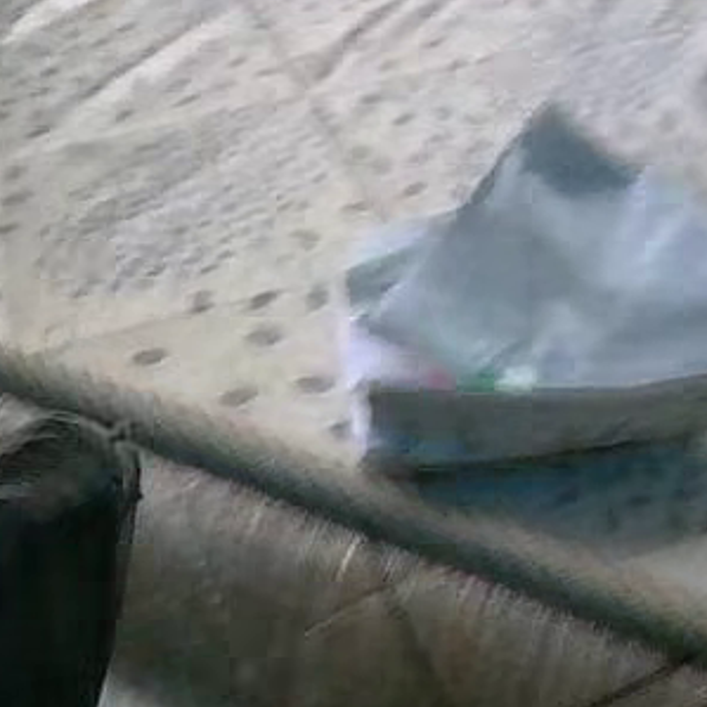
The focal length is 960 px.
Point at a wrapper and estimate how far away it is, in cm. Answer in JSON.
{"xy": [571, 334], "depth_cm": 17.6}
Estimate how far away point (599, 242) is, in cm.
17.5
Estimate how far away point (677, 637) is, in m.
0.155
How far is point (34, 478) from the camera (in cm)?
7.9
